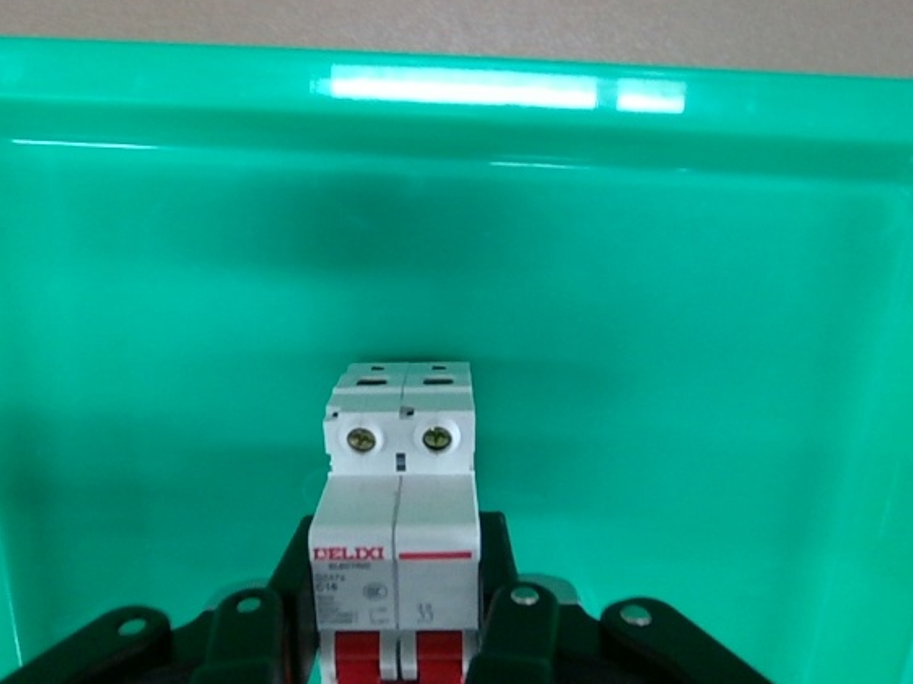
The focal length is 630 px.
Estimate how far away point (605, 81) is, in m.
0.14
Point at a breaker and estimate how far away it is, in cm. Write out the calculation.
Location: (394, 530)
Edge pixels: (310, 535), (478, 531)
Apparent span = √((478 - 310)² + (535 - 531)²) = 168 px
Actual span ≈ 3.6 cm
Distance = focal length × actual span / apparent span = 630 × 3.6 / 168 = 13.5 cm
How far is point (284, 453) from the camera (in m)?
0.21
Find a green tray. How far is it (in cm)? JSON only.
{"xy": [690, 271], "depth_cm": 18.8}
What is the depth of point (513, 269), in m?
0.19
